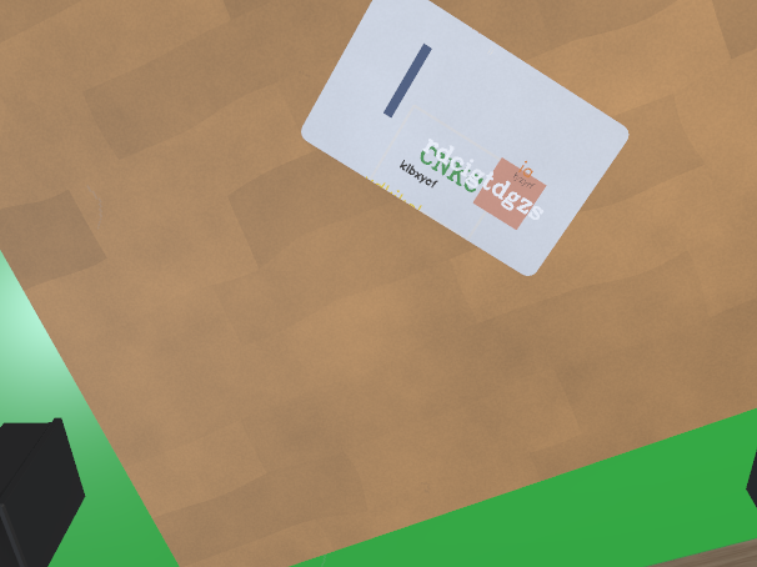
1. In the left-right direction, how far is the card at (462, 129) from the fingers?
The arm's lateral step to align the jaws with the card at (462, 129) is 0.017 m to the right.
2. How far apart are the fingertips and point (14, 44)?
Measured from the fingertips, point (14, 44) is 0.198 m away.
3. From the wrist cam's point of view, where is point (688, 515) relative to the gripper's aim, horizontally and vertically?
The lateral and vertical move bringing the gripper in line with point (688, 515) is 0.097 m to the right and 0.119 m down.
